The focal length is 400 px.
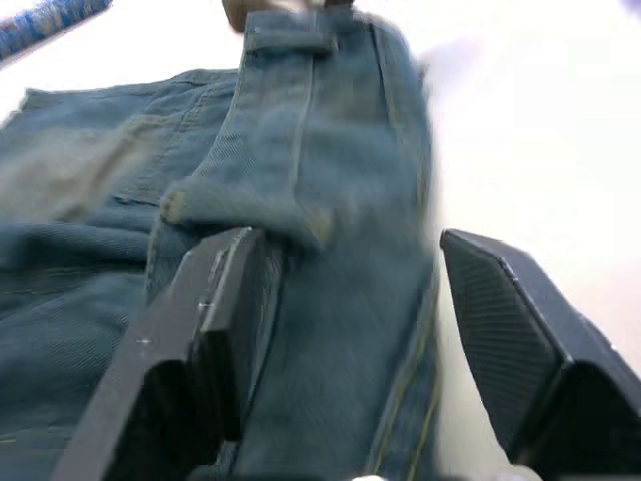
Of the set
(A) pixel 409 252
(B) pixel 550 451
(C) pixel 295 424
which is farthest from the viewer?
(A) pixel 409 252

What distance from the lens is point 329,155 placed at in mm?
185

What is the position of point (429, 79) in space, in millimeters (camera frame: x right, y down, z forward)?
(66, -91, 229)

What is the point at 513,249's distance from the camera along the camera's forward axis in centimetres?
7.4

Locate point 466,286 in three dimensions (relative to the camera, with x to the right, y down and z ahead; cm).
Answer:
(3.2, 1.1, 8.5)

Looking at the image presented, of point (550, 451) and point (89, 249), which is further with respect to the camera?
point (89, 249)

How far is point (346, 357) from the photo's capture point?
0.116 metres

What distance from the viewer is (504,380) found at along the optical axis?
68 mm

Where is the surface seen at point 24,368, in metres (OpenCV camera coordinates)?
(-0.090, 0.041, 0.122)

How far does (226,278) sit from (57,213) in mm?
191

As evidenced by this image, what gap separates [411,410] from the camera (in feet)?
0.351

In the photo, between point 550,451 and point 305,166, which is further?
point 305,166

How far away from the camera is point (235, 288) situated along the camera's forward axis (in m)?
0.066

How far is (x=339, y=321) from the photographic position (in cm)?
12.4

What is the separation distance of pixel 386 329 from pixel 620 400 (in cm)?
7.2

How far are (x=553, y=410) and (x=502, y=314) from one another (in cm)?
1.6

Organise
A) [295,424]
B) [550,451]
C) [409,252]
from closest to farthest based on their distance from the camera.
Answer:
[550,451], [295,424], [409,252]

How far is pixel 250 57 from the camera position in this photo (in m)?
0.257

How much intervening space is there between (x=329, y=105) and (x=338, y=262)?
11.4 cm

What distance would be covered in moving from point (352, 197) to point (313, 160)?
3.1 cm

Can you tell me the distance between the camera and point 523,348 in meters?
0.062
